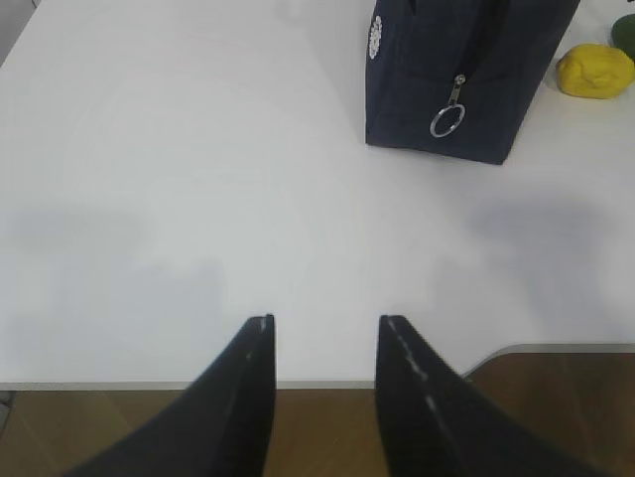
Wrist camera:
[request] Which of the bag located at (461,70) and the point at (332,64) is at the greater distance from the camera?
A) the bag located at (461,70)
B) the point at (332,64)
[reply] B
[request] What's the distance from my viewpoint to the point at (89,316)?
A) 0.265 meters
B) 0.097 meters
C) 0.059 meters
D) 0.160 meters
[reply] A
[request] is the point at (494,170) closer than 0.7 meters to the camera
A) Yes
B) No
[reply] A
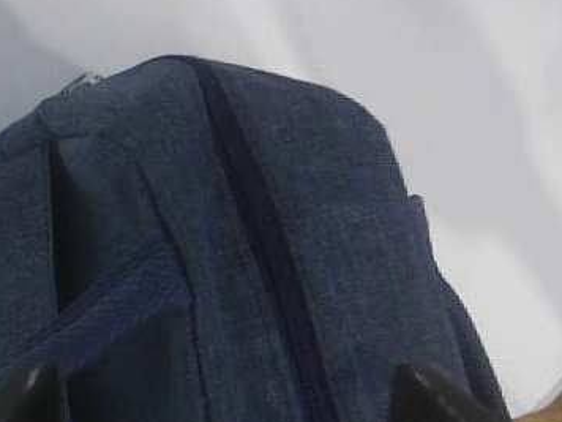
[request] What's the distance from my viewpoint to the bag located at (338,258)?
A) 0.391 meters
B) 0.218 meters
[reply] B
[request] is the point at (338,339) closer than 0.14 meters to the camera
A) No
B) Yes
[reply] A
